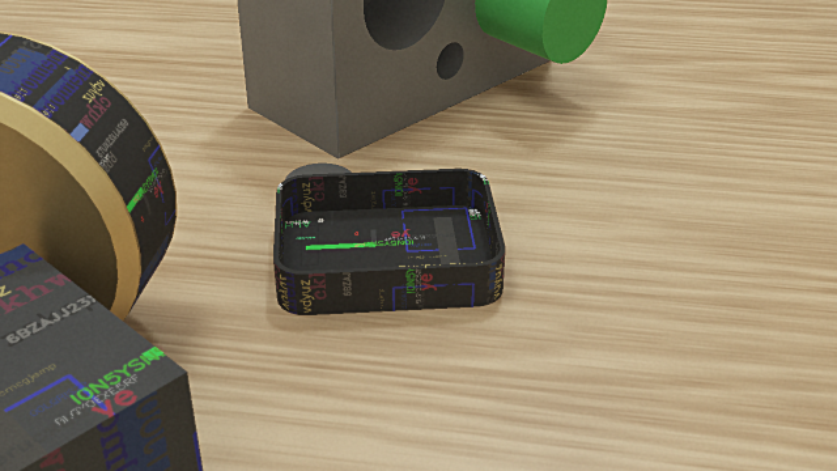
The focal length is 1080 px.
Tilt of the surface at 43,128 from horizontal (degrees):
54
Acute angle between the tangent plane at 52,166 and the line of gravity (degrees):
1
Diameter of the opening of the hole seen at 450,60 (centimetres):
1.5
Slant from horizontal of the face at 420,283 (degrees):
90
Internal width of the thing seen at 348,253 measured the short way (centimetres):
5.1
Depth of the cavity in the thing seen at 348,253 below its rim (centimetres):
1.3
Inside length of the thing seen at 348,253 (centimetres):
6.4
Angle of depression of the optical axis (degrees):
35
